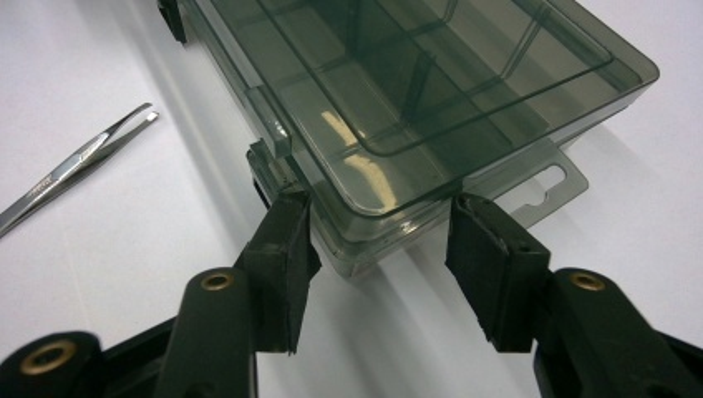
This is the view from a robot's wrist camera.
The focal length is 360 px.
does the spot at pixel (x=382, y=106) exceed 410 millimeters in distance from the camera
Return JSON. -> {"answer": false}
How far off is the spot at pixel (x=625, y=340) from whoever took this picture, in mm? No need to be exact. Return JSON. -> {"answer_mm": 52}
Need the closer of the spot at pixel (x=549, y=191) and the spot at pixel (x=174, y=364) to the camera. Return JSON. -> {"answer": "spot at pixel (x=174, y=364)"}
